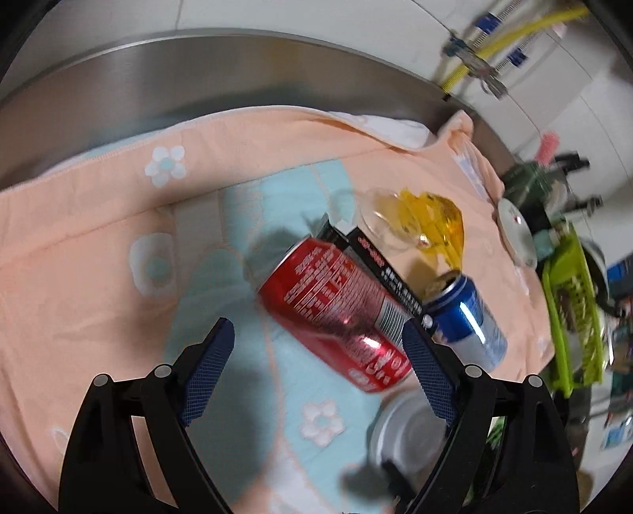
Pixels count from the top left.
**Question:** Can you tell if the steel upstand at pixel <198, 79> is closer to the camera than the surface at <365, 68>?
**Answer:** Yes.

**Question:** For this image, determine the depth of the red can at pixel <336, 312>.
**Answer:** 5.1 inches.

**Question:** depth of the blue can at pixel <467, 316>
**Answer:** 7.3 inches.

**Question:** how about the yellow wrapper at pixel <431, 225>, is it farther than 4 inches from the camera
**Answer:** Yes.

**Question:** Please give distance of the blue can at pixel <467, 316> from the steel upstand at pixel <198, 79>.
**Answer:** 12.7 inches.

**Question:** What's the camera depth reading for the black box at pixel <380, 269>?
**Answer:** 7.1 inches.

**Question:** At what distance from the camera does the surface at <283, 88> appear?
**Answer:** 8.6 inches.

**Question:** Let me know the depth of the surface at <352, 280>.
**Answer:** 5.5 inches.

